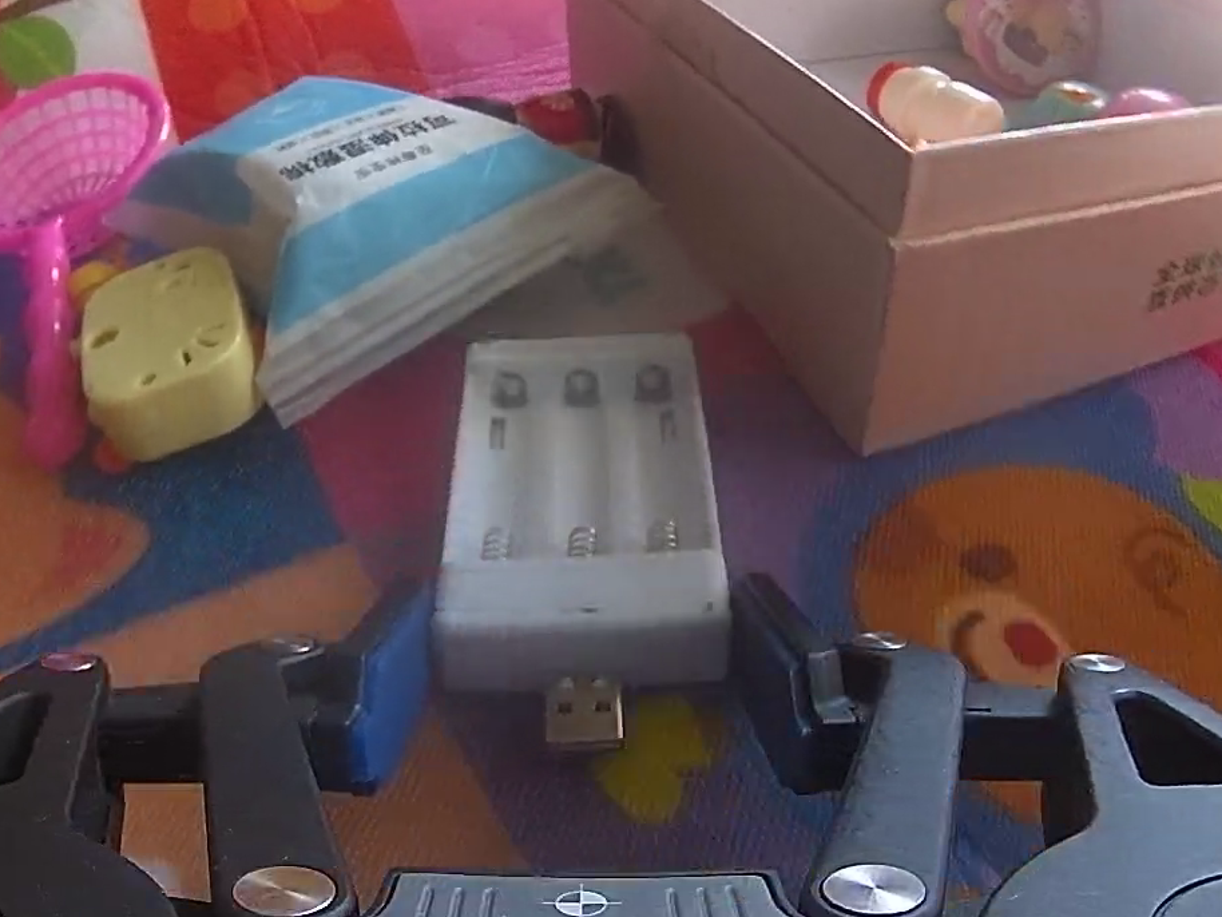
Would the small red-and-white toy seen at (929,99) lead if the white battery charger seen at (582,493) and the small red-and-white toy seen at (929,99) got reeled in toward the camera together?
no
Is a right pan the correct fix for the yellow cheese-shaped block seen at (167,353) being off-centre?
no
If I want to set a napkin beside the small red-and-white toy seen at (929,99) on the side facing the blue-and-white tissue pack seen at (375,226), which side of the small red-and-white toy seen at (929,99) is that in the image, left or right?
left
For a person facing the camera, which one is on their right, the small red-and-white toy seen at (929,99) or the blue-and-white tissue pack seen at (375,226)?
the blue-and-white tissue pack
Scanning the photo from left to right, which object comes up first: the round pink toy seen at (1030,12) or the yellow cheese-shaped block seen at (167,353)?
the yellow cheese-shaped block
